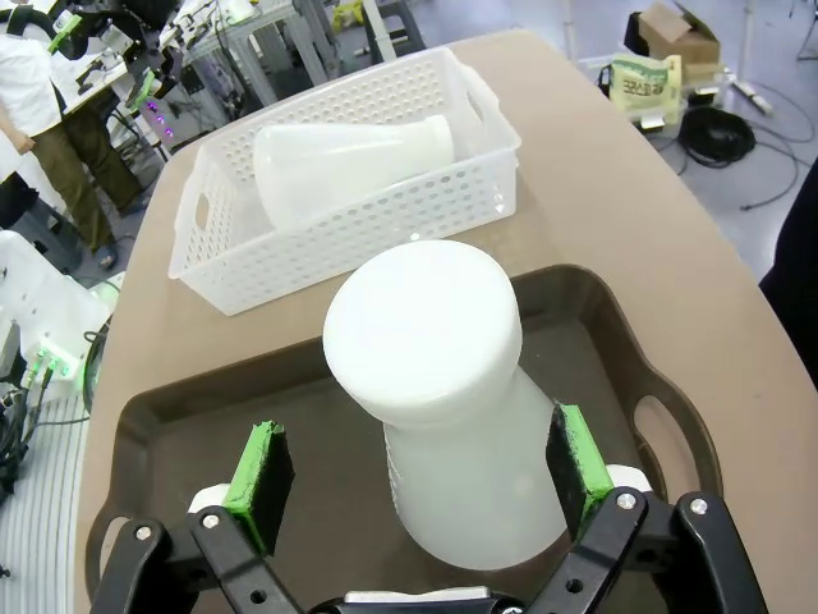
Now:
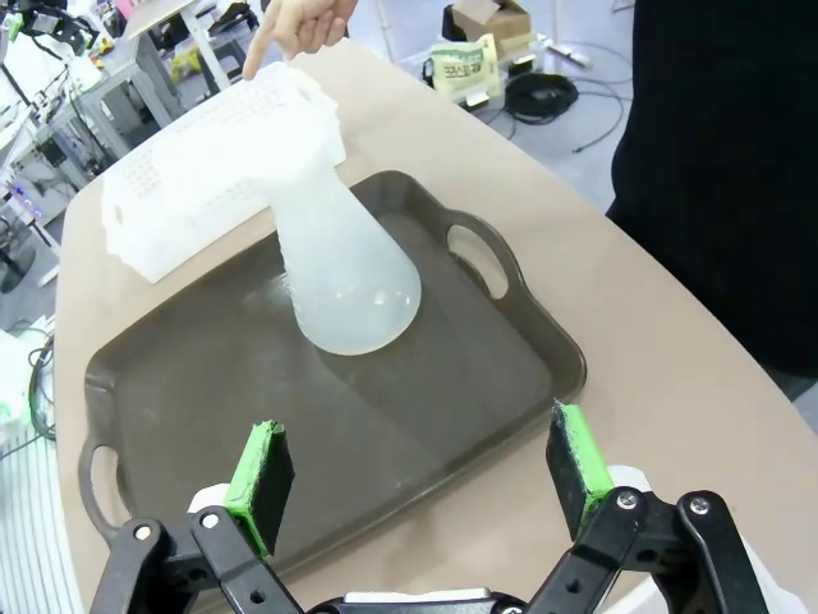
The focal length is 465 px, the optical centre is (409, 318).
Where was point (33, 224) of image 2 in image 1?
[158, 146]
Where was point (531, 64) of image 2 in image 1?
[712, 97]
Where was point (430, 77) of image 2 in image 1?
[606, 86]
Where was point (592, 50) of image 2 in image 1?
[775, 97]
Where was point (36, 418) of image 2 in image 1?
[88, 390]
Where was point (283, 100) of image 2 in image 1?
[444, 99]
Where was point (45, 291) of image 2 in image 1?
hidden
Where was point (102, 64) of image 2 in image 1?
[256, 0]
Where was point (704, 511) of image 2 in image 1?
on the gripper
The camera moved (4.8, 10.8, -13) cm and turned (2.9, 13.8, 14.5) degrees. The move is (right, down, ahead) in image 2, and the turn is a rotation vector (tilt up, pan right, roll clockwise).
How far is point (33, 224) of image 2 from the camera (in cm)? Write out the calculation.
Same point in image 1: (158, 146)
Lens distortion: too large to triangulate
Depth ≈ 183.4 cm
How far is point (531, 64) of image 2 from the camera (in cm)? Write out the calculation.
Same point in image 1: (712, 97)
Lens distortion: too large to triangulate
Depth ≈ 200.0 cm
